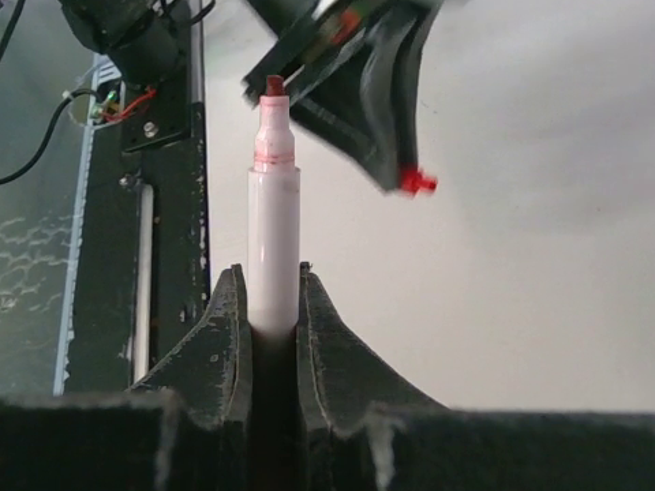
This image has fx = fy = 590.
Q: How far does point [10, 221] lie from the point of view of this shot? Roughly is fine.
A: About 537 mm.
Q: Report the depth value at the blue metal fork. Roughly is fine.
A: Can't see any blue metal fork.
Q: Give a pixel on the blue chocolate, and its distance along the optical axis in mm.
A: Not in frame.
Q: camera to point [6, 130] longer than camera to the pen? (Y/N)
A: Y.
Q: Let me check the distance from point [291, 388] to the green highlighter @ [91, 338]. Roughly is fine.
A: Not in view.
